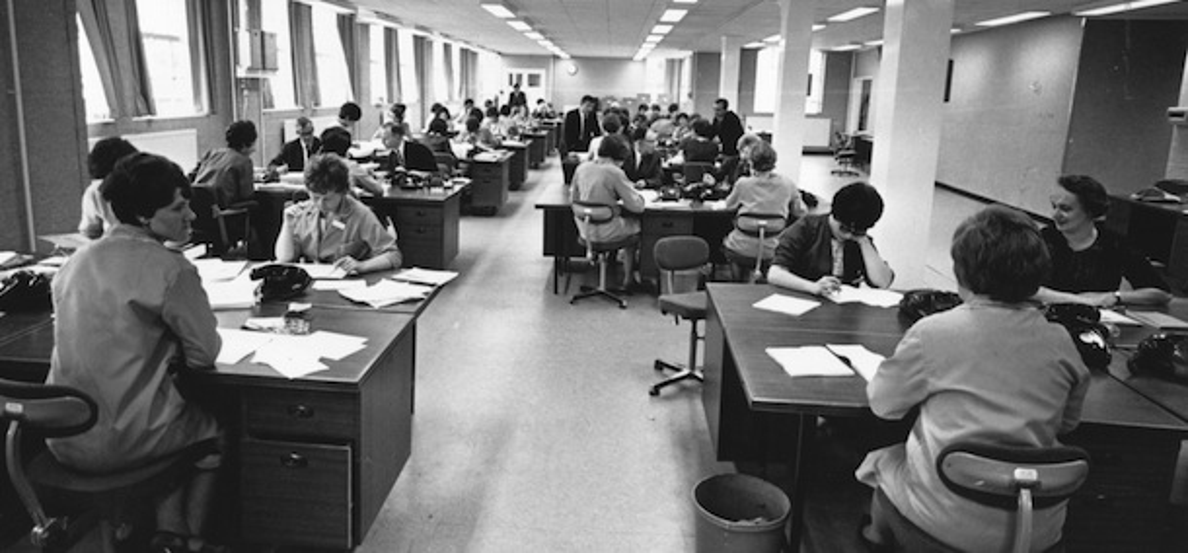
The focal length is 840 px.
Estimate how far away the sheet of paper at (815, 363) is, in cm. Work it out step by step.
Opposite edges: (765, 351), (854, 374)
True size ≈ 30.4 cm
Size in the image = √((854 - 765)² + (374 - 351)²) = 92 px
Depth = focal length × true size / size in the image = 840 × 30.4 / 92 = 277.6 cm
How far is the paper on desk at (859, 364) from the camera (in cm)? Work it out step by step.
Opposite edges: (827, 344), (872, 379)
True size ≈ 19.0 cm
Size in the image = √((872 - 827)² + (379 - 344)²) = 57 px
Depth = focal length × true size / size in the image = 840 × 19.0 / 57 = 280.0 cm
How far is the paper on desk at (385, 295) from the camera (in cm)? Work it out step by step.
Opposite edges: (337, 292), (433, 289)
True size ≈ 39.4 cm
Size in the image = √((433 - 337)² + (292 - 289)²) = 96 px
Depth = focal length × true size / size in the image = 840 × 39.4 / 96 = 344.8 cm
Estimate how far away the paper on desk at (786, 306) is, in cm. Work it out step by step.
Opposite edges: (752, 305), (820, 303)
True size ≈ 28.6 cm
Size in the image = √((820 - 752)² + (305 - 303)²) = 68 px
Depth = focal length × true size / size in the image = 840 × 28.6 / 68 = 353.3 cm
